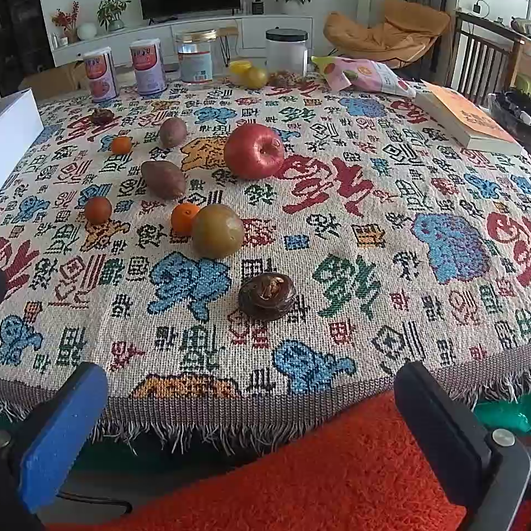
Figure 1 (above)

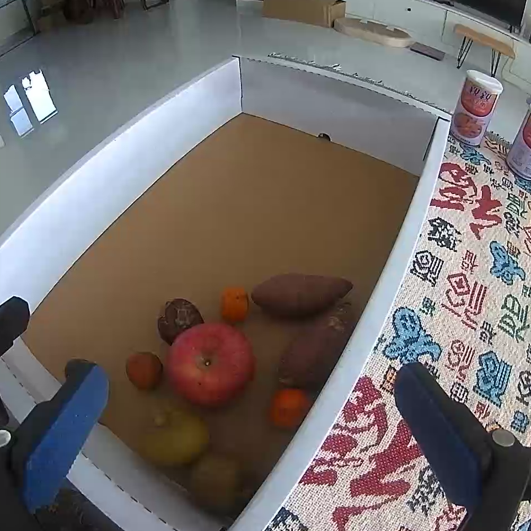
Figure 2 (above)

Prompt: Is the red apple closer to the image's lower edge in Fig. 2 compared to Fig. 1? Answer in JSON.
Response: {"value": "yes"}

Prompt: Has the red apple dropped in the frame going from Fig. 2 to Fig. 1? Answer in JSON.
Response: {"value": "no"}

